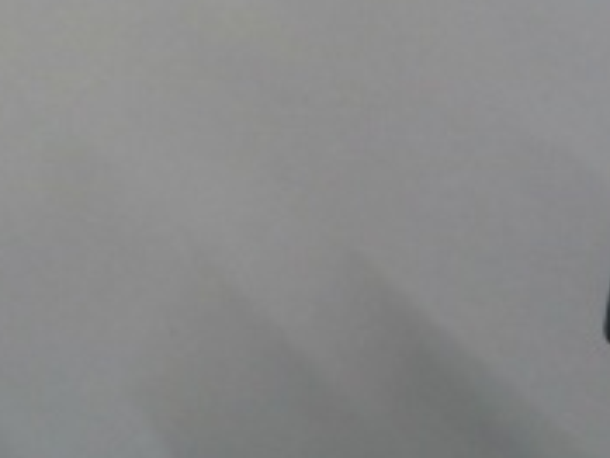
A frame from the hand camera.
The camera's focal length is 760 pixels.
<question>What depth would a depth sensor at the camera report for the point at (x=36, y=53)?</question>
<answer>0.162 metres</answer>
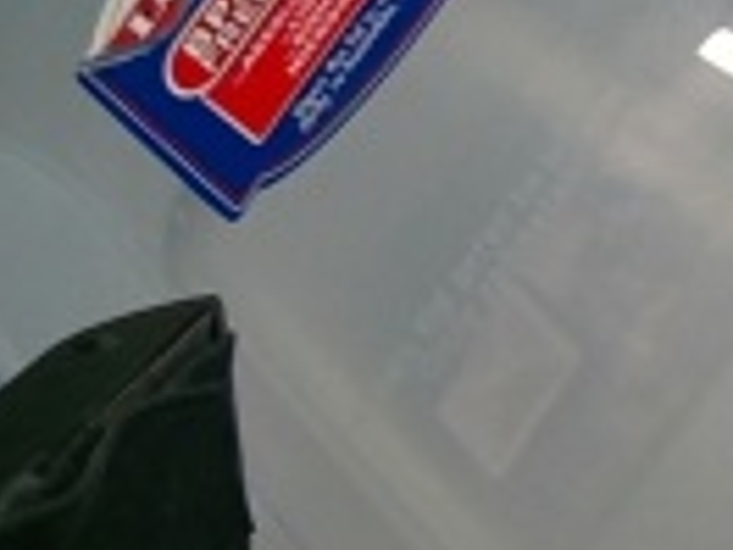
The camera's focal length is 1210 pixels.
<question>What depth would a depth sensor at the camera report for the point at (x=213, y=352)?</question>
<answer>0.087 metres</answer>
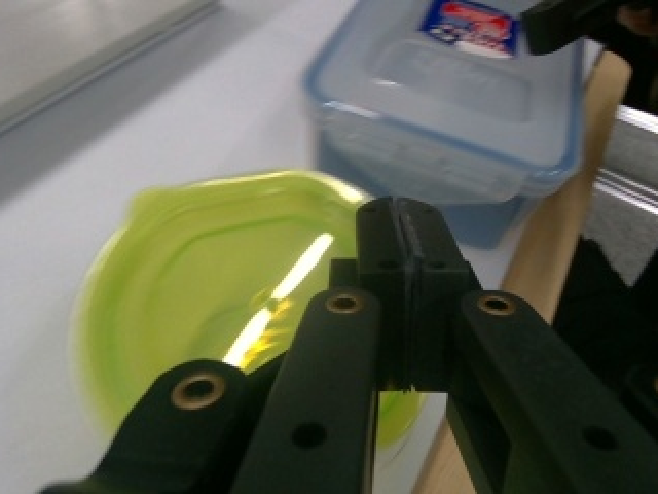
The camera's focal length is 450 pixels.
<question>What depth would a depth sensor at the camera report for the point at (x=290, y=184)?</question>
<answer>0.163 metres</answer>
